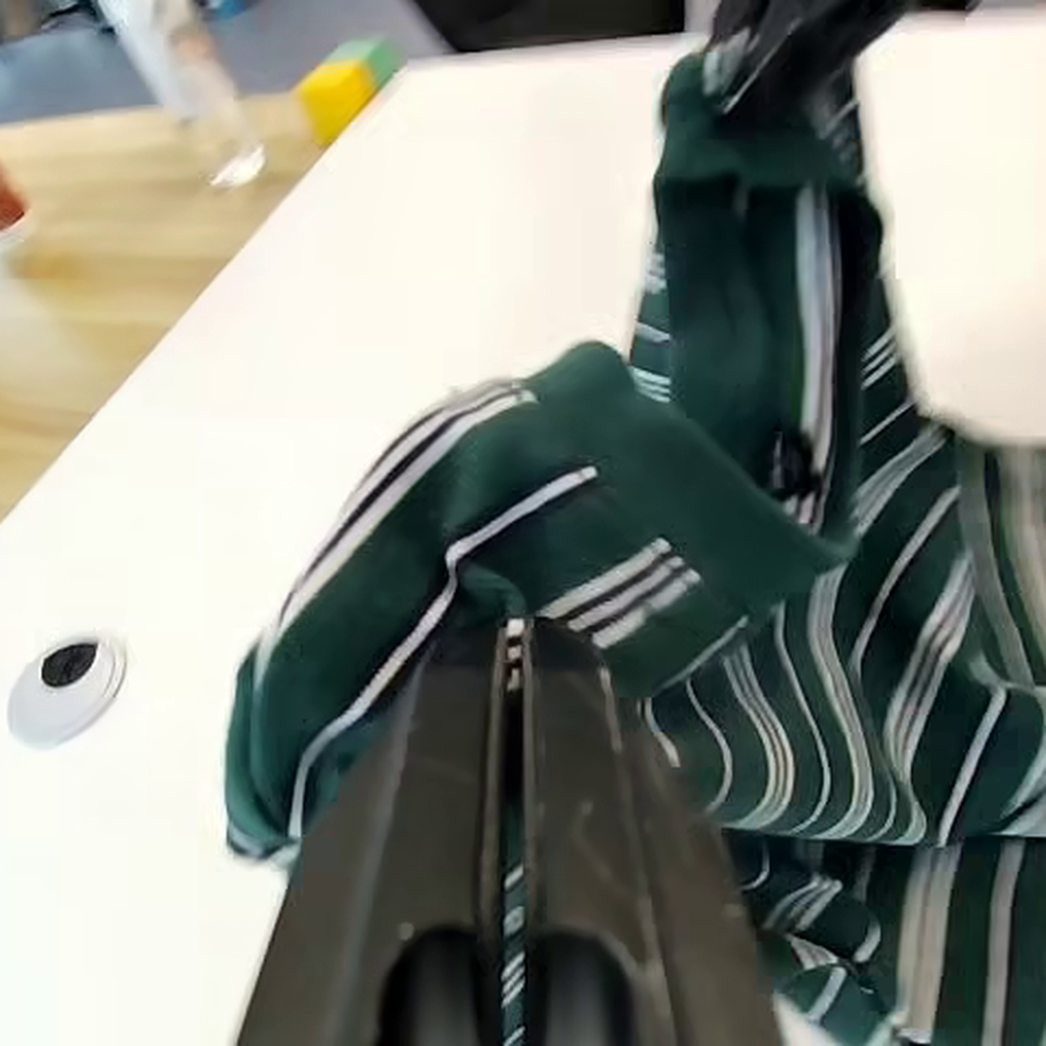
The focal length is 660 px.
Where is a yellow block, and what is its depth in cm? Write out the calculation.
Pixel: (354, 73)
Edges: (307, 121), (386, 42)
Size in pixels = sqrt((386 - 307)**2 + (121 - 42)**2) = 112 px
Real size ~ 9.9 cm
Depth = focal length * real size / size in pixels = 660 * 9.9 / 112 = 58.3 cm
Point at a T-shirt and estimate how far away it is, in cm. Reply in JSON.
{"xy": [609, 548], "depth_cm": 10.5}
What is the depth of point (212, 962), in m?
0.237
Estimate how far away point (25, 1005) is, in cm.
24.2
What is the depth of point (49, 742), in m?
0.301
